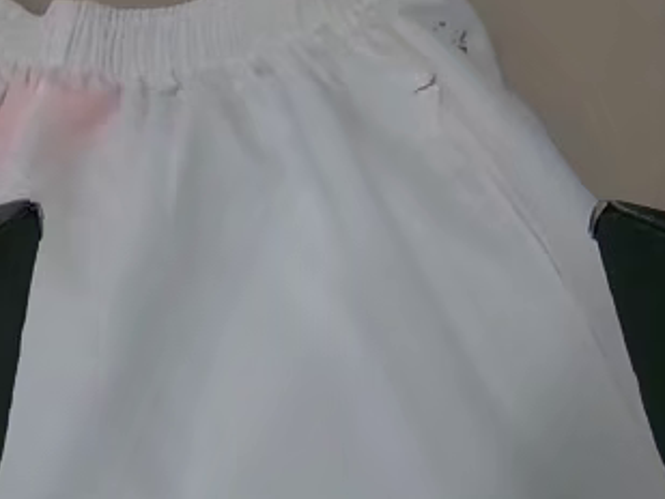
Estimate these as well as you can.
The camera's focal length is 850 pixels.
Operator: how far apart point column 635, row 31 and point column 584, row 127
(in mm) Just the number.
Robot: 42
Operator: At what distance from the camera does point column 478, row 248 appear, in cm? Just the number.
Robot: 23.7
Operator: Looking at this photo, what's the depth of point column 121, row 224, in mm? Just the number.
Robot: 271
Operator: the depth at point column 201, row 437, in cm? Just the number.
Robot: 23.0
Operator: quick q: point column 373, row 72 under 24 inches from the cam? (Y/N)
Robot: Y
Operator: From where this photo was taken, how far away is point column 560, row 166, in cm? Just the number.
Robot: 22.6
